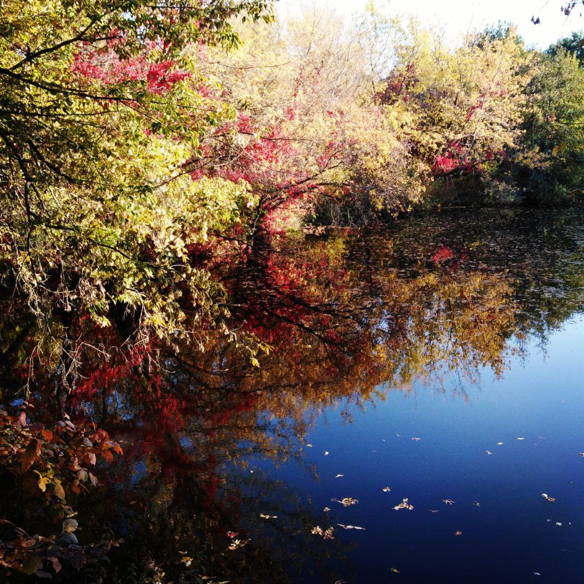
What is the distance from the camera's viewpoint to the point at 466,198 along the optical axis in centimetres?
3457

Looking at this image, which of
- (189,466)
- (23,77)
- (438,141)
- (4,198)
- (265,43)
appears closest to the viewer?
(23,77)

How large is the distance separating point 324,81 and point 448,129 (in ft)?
39.6

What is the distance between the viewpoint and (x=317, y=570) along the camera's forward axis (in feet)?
16.3

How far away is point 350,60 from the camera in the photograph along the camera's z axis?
24.5m

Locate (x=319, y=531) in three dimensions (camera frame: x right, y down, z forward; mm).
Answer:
(275, 2435, 5498)

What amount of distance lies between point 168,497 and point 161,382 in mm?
3511

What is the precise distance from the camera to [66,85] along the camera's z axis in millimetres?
5966

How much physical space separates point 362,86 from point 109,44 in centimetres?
2353

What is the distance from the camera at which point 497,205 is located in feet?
111

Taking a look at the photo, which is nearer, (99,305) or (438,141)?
(99,305)

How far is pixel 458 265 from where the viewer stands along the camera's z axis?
17964 mm

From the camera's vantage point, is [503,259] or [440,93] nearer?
[503,259]

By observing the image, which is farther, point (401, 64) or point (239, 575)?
point (401, 64)

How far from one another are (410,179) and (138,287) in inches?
752

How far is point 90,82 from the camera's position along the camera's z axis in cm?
660

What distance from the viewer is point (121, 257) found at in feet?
21.9

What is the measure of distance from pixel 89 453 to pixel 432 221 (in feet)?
89.6

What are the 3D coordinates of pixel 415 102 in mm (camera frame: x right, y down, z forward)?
(6806, -10445, 28969)

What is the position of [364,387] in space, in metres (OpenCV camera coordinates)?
(1.22, 1.62, 9.05)

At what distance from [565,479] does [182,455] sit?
15.3 feet

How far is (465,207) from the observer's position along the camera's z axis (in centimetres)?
3383

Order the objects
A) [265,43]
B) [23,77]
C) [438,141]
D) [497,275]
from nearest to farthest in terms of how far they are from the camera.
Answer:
1. [23,77]
2. [497,275]
3. [265,43]
4. [438,141]
